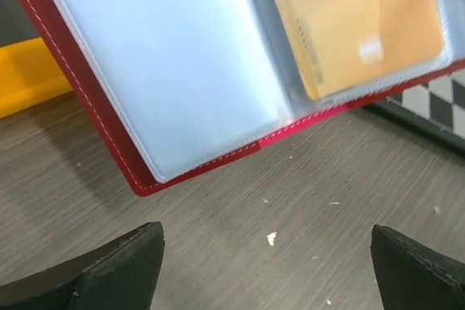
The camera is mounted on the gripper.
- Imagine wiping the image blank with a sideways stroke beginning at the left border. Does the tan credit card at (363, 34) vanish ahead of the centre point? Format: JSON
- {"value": "no"}
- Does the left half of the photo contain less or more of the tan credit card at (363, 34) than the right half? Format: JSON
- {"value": "less"}
